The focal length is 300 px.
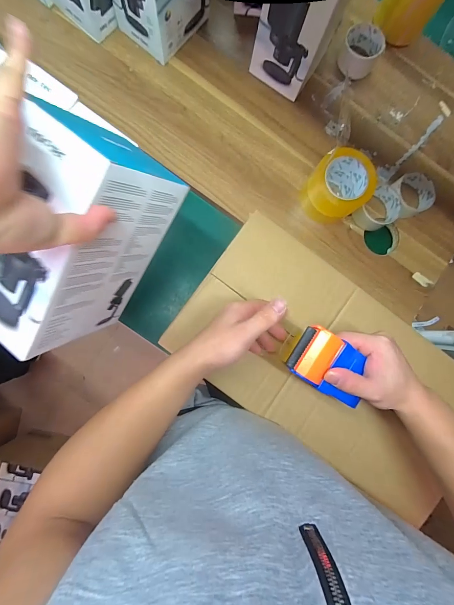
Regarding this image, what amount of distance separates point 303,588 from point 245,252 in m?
0.358

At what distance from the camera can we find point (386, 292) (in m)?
0.625

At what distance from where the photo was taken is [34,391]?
1.188m

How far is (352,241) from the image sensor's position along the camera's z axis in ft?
2.035

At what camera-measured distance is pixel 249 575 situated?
0.587 ft

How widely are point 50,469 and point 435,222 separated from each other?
2.592 ft

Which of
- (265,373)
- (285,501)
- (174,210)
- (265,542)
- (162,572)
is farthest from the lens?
(265,373)

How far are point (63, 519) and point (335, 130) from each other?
770 mm

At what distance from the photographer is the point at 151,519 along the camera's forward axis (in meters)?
0.228

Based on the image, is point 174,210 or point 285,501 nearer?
point 285,501

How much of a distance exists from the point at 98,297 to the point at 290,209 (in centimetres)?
42.2

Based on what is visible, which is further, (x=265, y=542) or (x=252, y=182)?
(x=252, y=182)

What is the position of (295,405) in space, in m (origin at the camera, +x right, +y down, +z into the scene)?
(0.102, 0.154, 0.442)

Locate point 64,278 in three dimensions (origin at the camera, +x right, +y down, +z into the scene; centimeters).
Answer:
(-15.4, -2.3, 28.1)

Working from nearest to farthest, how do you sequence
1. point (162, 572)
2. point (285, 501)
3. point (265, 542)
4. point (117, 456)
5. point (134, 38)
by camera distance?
point (162, 572), point (265, 542), point (285, 501), point (117, 456), point (134, 38)

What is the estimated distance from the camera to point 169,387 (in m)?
0.321

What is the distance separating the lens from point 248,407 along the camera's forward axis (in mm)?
433

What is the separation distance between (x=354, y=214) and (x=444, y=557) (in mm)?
549

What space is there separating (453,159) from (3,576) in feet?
3.131

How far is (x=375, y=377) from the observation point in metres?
0.329

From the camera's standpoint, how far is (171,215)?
1.225ft

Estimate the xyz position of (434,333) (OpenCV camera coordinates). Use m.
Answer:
(0.391, 0.058, 0.559)

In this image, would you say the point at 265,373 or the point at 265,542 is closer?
the point at 265,542
